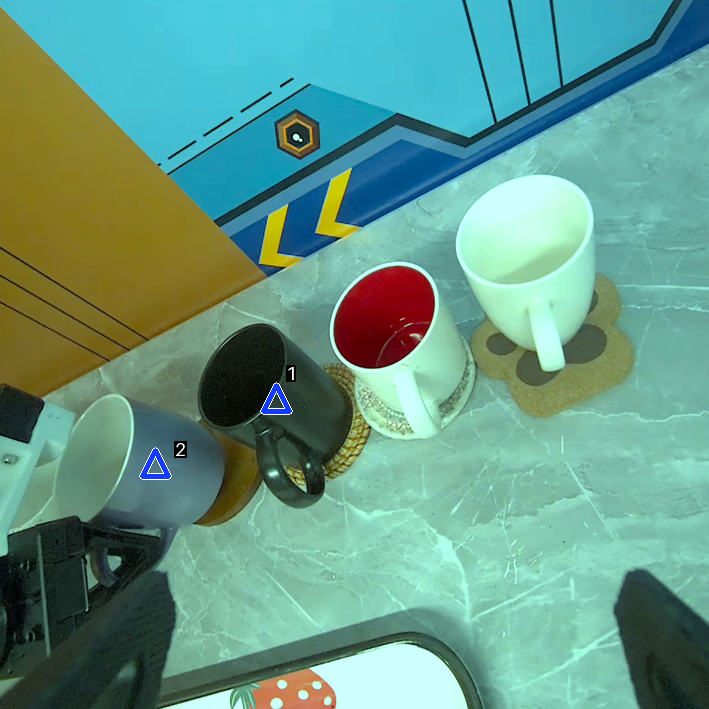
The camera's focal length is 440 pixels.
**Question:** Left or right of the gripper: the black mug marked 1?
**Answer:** Confirmed: left.

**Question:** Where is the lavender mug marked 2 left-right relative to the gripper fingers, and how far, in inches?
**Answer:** 6.8 in left, roughly.

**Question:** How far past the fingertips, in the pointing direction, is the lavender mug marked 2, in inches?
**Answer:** 7.4 in from the fingertips.

